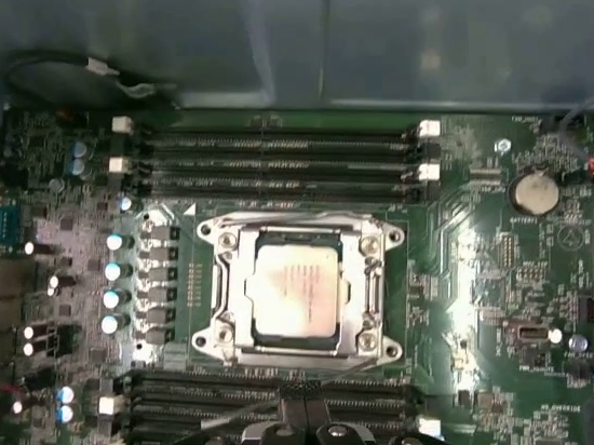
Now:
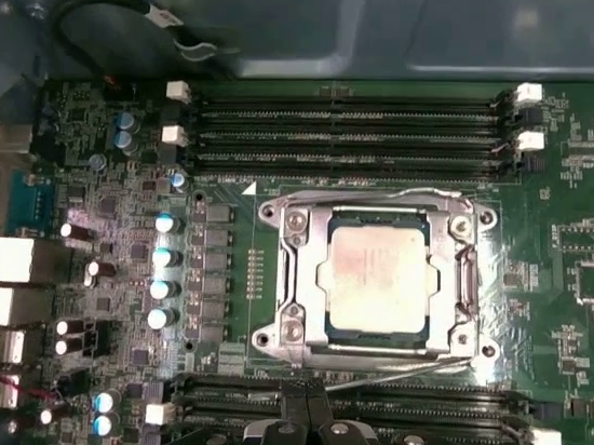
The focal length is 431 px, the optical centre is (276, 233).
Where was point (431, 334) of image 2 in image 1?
[341, 338]
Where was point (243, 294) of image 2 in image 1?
[184, 302]
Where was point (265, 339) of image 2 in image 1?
[203, 341]
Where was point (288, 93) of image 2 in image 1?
[224, 122]
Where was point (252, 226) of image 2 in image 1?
[191, 242]
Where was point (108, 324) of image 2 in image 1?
[69, 328]
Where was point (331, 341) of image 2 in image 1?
[257, 343]
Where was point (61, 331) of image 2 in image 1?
[27, 335]
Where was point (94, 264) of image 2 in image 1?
[54, 278]
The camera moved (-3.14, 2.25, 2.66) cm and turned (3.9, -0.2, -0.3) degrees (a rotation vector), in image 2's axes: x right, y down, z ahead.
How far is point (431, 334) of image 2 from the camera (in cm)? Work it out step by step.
Same point in image 1: (341, 338)
Lens distortion: small
With the camera's turn undone = (341, 338) rotated by (-3.9, 0.2, 0.3) degrees = (343, 370)
Disparity in x = 343 − 431 = -88 px
Pixels from centre = 343 − 276 = 67 px
Depth = (focal length × move right − pixels from centre × move ahead) ÷ disparity = (431 × (-3.14) − 67 × 2.66) ÷ (-88) = (-1353.34 − 178.22) ÷ (-88) = -1531.56 ÷ (-88) = 17.4 cm
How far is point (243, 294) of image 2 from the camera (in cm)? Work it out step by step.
Same point in image 1: (184, 302)
Lens distortion: small
With the camera's turn undone = (184, 302) rotated by (-3.9, 0.2, 0.3) degrees = (184, 332)
Disparity in x = 184 − 243 = -59 px
Pixels from centre = 184 − 276 = -92 px
Depth = (focal length × move right − pixels from centre × move ahead) ÷ disparity = (431 × (-3.14) − (-92) × 2.66) ÷ (-59) = (-1353.34 − (-244.72)) ÷ (-59) = -1108.62 ÷ (-59) = 18.8 cm
